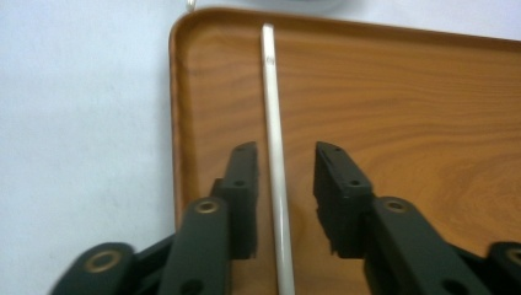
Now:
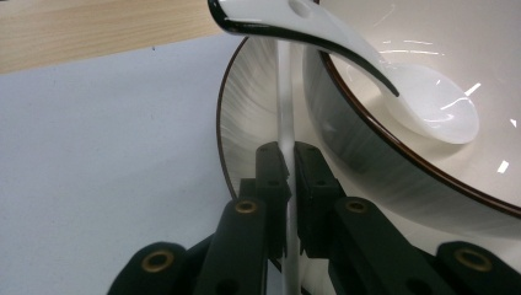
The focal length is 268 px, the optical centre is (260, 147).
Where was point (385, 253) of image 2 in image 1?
on the gripper
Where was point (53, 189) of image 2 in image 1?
out of view
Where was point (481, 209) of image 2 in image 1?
out of view
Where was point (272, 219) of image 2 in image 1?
on the gripper
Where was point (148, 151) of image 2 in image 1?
out of view
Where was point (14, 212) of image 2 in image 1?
out of view
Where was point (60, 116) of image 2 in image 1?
out of view
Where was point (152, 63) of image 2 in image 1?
out of view
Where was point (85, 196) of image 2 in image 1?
out of view
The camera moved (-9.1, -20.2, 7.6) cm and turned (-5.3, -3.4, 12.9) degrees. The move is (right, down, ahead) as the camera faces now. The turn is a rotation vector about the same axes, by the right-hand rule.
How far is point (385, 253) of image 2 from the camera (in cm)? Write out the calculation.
Match in image 1: it moves with the camera, so can't triangulate
Depth by eye ≈ 5.4 cm
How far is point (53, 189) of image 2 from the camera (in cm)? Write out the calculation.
Match in image 1: out of view, so can't triangulate
Depth by eye ≈ 12.2 cm
